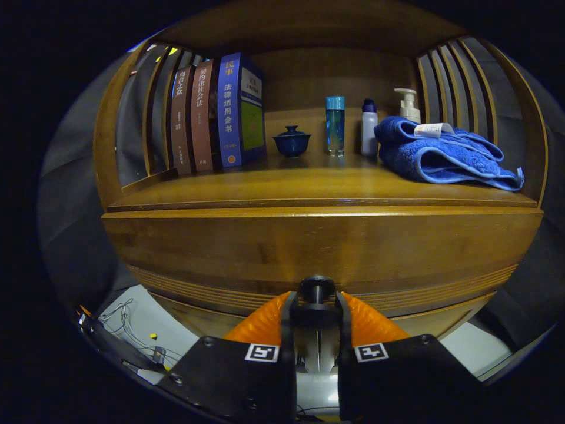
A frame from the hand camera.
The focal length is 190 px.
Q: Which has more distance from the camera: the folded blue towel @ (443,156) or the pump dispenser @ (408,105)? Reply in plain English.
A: In terms of distance to the camera, between the pump dispenser @ (408,105) and the folded blue towel @ (443,156) the larger belongs to the pump dispenser.
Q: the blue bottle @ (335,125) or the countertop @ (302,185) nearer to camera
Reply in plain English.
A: Of the two, the blue bottle @ (335,125) and the countertop @ (302,185), the one nearest the camera is the countertop.
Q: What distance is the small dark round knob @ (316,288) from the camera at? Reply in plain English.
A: The small dark round knob @ (316,288) lies at roughly 12.3 centimeters from the camera.
